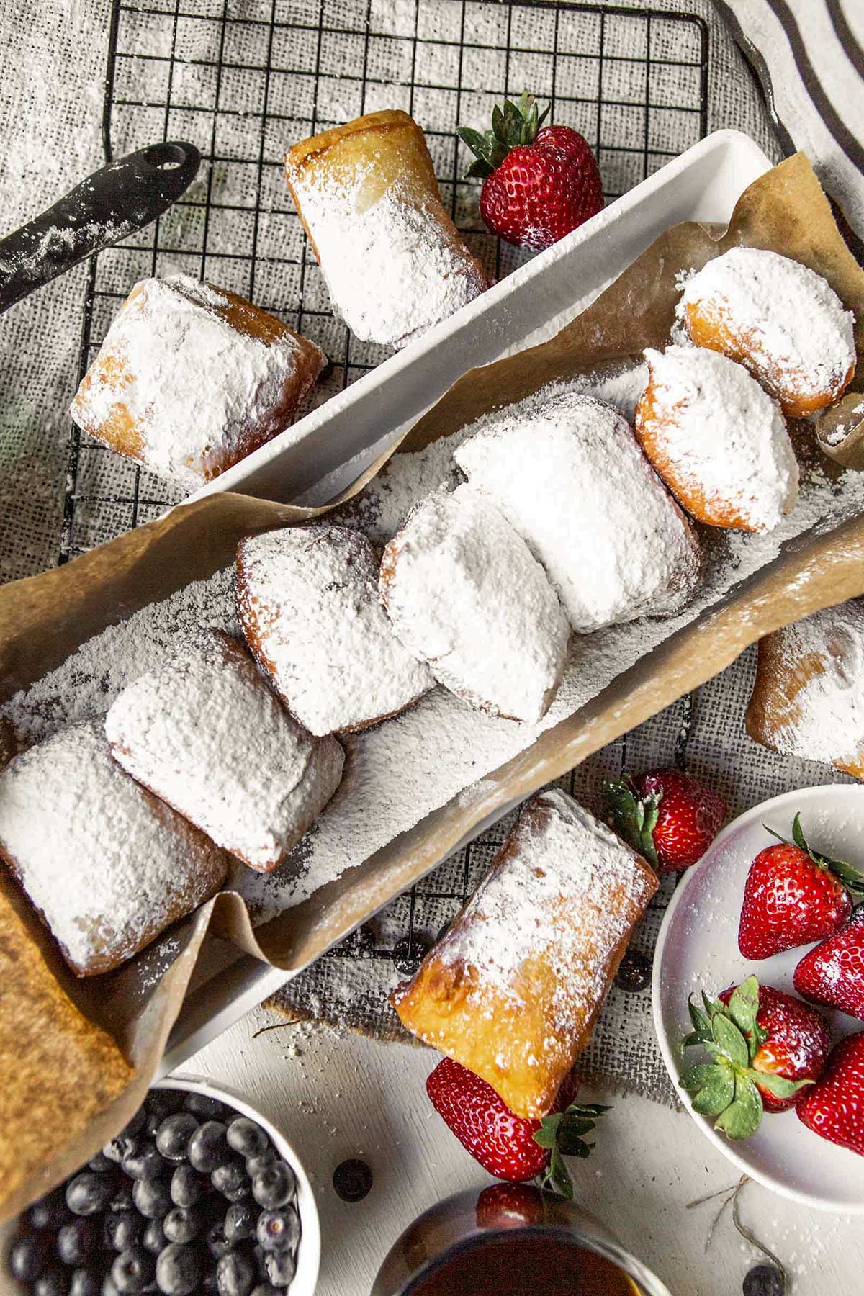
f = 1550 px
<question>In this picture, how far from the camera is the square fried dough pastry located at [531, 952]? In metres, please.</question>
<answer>around 0.403 metres</answer>
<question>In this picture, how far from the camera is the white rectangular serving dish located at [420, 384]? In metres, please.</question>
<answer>around 0.412 metres</answer>
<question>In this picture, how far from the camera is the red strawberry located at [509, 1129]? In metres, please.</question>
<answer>around 0.412 metres</answer>
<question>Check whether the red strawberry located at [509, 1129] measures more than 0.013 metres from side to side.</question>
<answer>yes</answer>
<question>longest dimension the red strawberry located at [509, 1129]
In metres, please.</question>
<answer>around 0.047 metres</answer>
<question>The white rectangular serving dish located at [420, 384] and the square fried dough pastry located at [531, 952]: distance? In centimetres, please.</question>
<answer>around 15.3 centimetres</answer>
